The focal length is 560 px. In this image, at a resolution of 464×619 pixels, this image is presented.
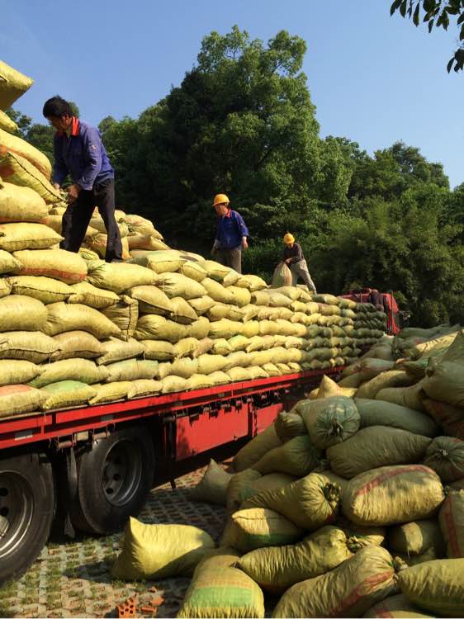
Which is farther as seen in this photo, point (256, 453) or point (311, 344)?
point (311, 344)

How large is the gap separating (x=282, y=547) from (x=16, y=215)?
8.57 feet

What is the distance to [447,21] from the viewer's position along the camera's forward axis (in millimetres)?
4086

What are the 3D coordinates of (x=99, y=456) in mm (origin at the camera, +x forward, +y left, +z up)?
(3826, 904, -1005)

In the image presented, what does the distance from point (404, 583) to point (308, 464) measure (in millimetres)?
1275

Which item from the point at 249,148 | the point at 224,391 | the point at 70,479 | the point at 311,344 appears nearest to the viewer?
the point at 70,479

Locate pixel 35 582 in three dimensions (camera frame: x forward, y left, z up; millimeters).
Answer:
(3332, 1170, -1621)

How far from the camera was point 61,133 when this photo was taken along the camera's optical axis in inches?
202

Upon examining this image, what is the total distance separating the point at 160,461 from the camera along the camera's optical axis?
467 centimetres

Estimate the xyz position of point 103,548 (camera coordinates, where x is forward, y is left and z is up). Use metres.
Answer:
(3.86, 0.88, -1.64)

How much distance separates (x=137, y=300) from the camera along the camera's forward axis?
4.28 meters

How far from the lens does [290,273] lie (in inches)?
359

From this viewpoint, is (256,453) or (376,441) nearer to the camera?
(376,441)

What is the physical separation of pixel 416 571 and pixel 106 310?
263 centimetres

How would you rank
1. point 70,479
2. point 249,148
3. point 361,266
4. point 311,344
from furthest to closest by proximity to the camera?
point 249,148
point 361,266
point 311,344
point 70,479

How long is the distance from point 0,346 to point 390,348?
19.8 ft

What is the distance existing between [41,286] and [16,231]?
0.38 m

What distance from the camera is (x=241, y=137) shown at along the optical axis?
30266mm

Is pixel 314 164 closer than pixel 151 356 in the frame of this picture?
No

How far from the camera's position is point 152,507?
469 centimetres

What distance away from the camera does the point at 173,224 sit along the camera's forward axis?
31.1 m

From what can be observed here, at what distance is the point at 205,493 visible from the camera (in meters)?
4.76

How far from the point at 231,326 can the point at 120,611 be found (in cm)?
304
